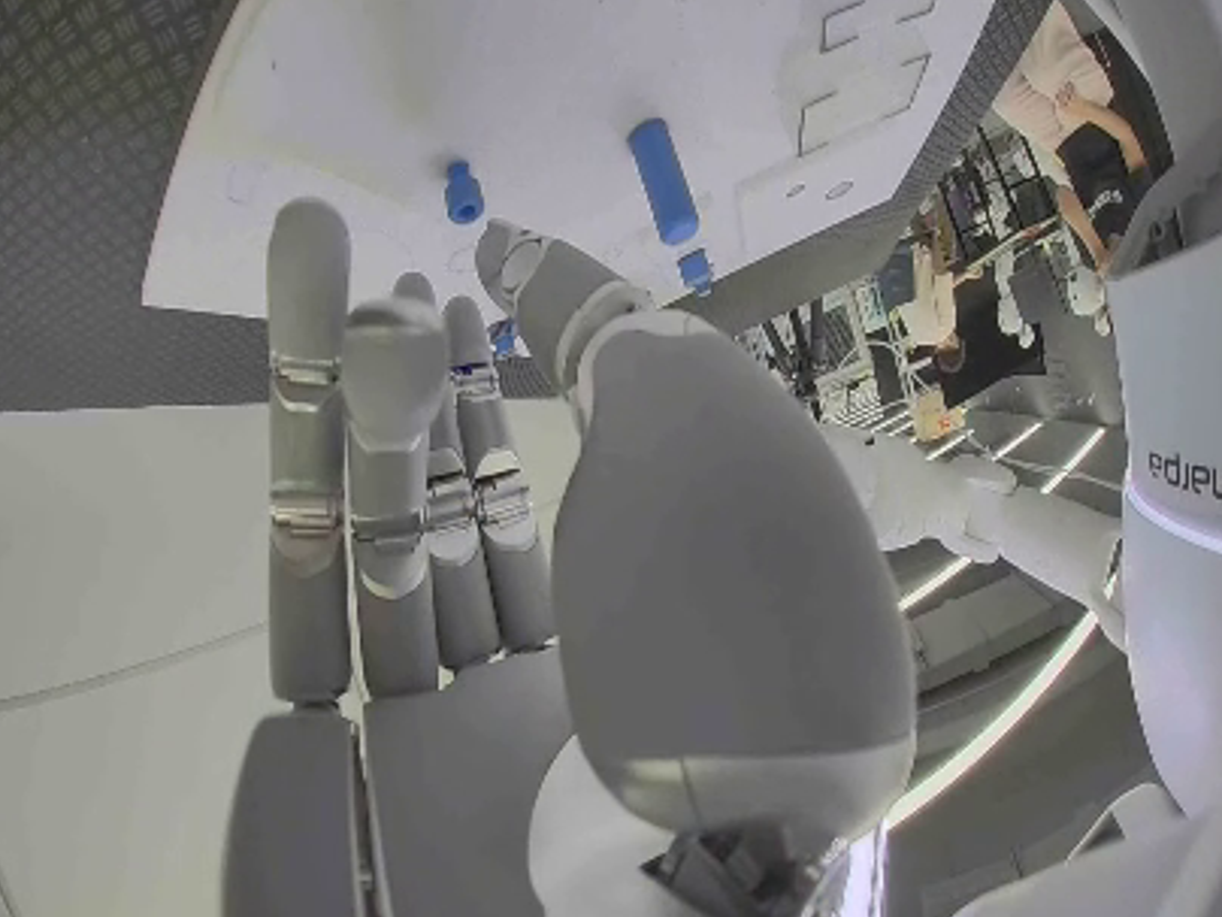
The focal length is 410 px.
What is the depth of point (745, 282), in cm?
41.8
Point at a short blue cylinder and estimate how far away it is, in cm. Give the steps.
Location: (654, 152)
Opposite edges: (645, 124), (683, 239)
Span in the image = √((683 - 645)² + (239 - 124)²) = 121 px
True span ≈ 4.1 cm
Distance = focal length × true span / span in the image = 410 × 4.1 / 121 = 13.9 cm
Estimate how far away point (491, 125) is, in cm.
12.6
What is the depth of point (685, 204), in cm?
13.7
